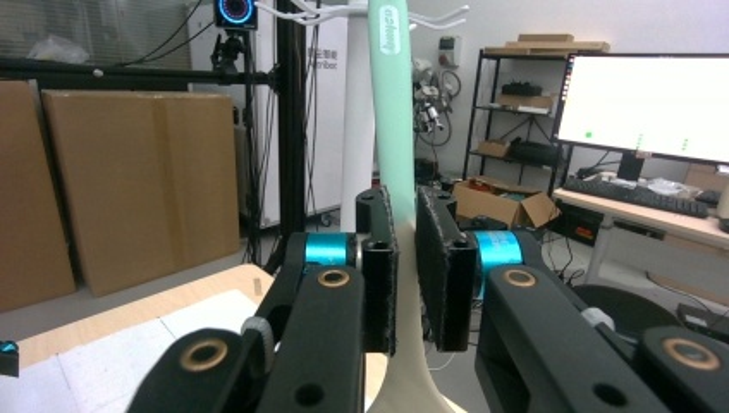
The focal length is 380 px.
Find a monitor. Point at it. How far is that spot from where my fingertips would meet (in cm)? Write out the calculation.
Where the fingertips would meet: pixel (393, 228), depth ≈ 11.2 cm
Monitor: pixel (643, 102), depth ≈ 129.5 cm
Ahead = object depth − fingertip depth = 129.5 − 11.2 = 118.3 cm
Right of the fingertips ≈ 96.9 cm
Down from the fingertips ≈ -36.8 cm
Distance = √(ahead² + right² + down²) = √(118.3² + 96.9² + (-36.8)²) = 157.3 cm
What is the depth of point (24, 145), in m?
1.454
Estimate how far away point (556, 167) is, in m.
2.468
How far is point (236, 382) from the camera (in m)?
0.049
